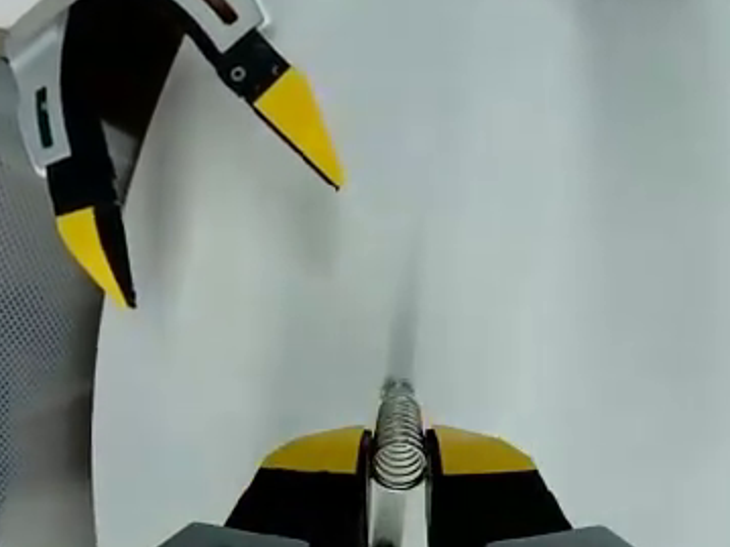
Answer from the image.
[INFO] the spot at pixel <574, 432>/the spot at pixel <342, 3> closer to camera: spot at pixel <574, 432>
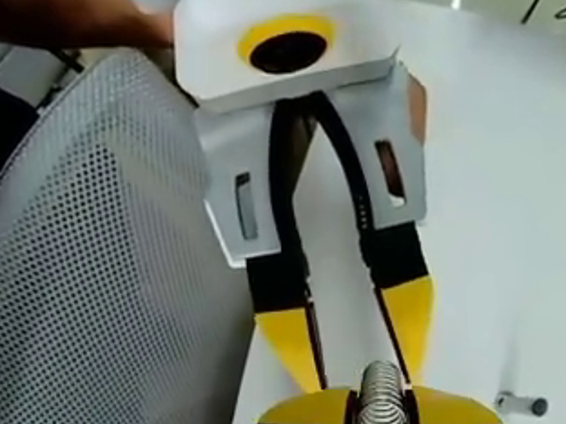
[INFO] the spot at pixel <534, 261>/the spot at pixel <249, 261> closer to camera: spot at pixel <249, 261>
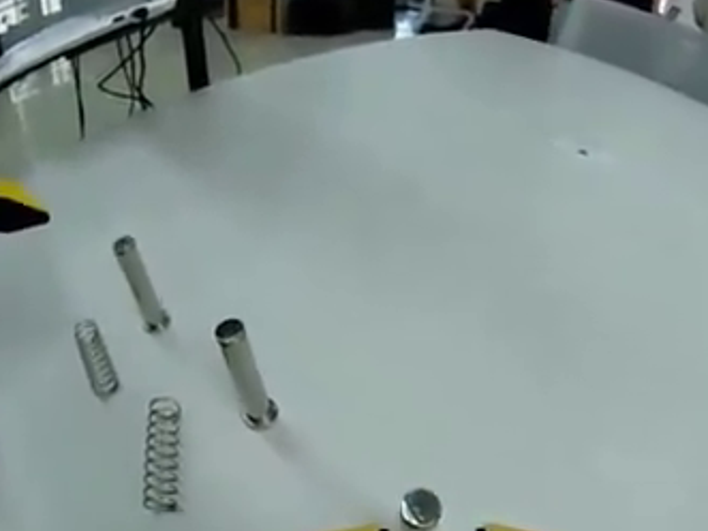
[INFO] the spot at pixel <505, 283>/the spot at pixel <484, 103> closer to camera: spot at pixel <505, 283>
